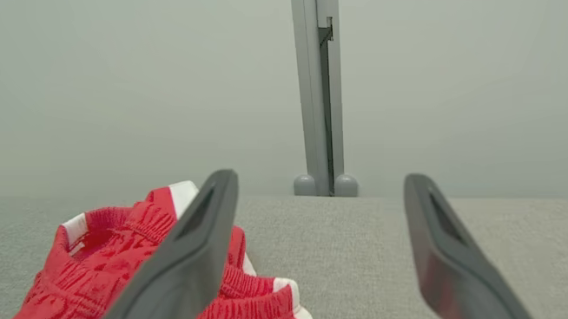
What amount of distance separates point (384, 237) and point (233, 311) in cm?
17.3

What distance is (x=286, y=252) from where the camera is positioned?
0.334 meters

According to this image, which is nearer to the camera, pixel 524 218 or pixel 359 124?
pixel 524 218

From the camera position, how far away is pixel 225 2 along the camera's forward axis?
24.71 inches

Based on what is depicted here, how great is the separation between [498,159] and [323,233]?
41.1 cm

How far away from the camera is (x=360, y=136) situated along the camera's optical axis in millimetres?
669

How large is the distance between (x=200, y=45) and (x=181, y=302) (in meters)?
0.632

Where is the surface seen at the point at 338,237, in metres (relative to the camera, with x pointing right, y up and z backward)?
(0.045, -0.064, -0.348)

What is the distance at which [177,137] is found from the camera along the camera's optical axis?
74.1 centimetres

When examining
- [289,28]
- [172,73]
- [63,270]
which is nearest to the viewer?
[63,270]

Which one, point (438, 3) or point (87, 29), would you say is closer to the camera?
point (438, 3)

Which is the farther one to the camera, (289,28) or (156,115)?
(156,115)

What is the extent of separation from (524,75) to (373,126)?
0.229 metres

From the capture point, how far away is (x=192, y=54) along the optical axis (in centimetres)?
67.3

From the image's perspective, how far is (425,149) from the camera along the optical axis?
651mm

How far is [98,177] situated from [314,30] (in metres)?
0.486

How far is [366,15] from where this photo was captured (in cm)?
58.8

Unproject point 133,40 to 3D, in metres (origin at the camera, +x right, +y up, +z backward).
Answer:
(-0.234, 0.187, -0.685)

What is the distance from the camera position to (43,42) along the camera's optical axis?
72.1cm

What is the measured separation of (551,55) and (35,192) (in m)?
0.932

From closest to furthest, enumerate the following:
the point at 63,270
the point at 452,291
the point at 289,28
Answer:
the point at 452,291 → the point at 63,270 → the point at 289,28

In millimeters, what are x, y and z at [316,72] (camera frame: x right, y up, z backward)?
(50, 134, -645)

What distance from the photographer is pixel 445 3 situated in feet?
1.824
